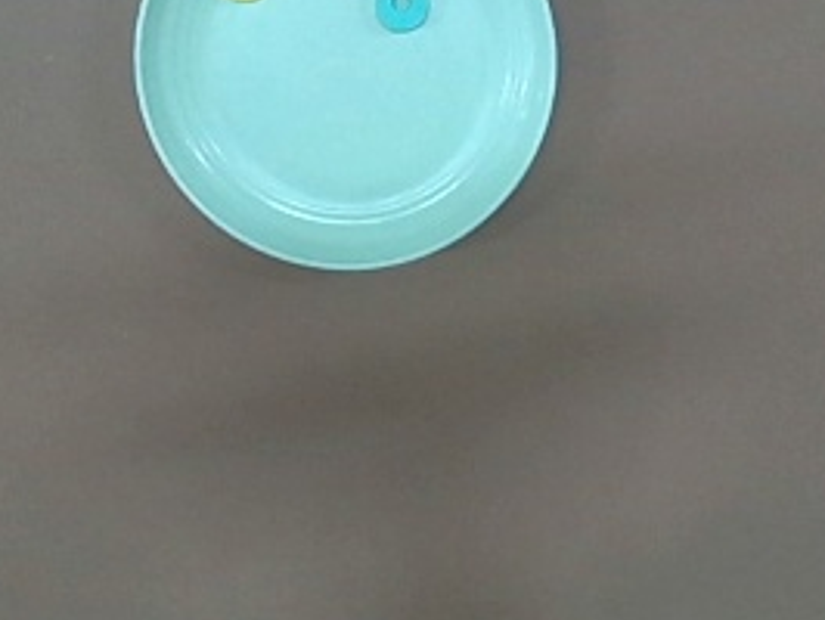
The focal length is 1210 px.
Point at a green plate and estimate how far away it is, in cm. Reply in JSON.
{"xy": [345, 116], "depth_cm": 59.2}
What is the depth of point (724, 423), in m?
0.65
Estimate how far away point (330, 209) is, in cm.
60.0
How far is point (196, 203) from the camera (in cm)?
57.8
